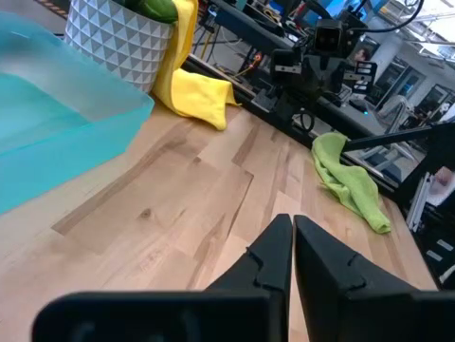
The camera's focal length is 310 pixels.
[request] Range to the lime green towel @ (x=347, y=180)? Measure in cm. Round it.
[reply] Roughly 50 centimetres.
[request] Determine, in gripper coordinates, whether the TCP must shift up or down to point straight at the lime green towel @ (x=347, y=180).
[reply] Down.
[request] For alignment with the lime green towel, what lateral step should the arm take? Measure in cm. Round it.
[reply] Right: 12 centimetres.
